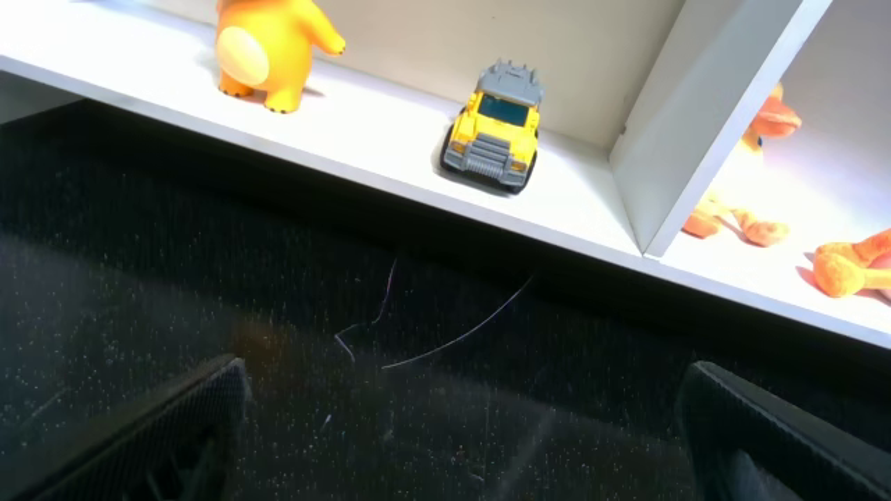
Prompt: Suppose you trimmed away the left half of the picture. Would most of the orange toy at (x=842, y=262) remain?
Response: yes

Prompt: If the arm is centered on the yellow truck and needs to be centered on the orange toy, does it move left or right in the camera view?
Response: right

